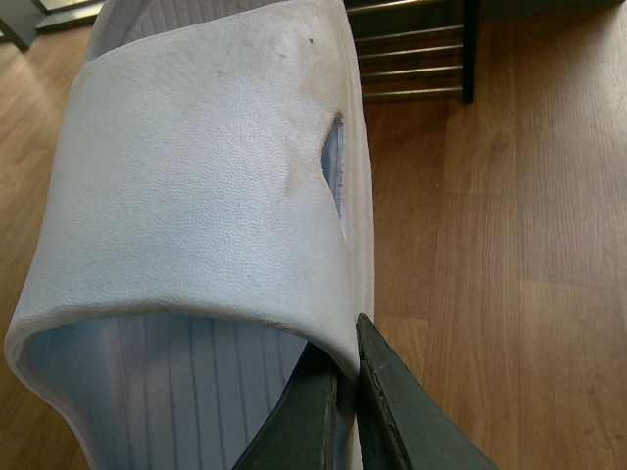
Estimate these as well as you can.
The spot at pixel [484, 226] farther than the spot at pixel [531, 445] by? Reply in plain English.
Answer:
Depth difference is 14.4 centimetres.
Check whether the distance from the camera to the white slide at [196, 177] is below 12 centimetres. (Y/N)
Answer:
Y
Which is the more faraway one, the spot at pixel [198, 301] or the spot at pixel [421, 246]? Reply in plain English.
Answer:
The spot at pixel [421, 246] is further.
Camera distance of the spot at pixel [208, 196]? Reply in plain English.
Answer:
I'd estimate 7.3 centimetres.
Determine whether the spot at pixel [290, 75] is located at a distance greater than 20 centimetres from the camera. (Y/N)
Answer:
N
